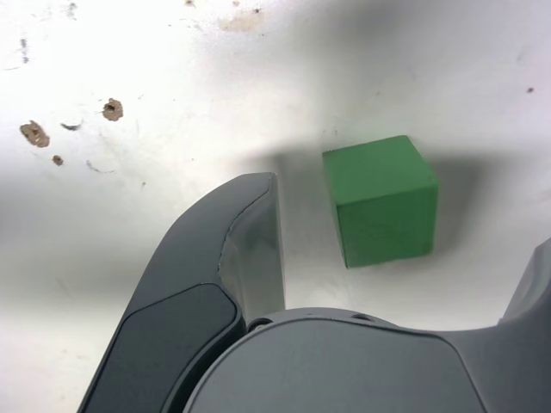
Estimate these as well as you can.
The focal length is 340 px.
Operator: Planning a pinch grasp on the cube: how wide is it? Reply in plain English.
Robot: Somewhere near 4.0 centimetres.
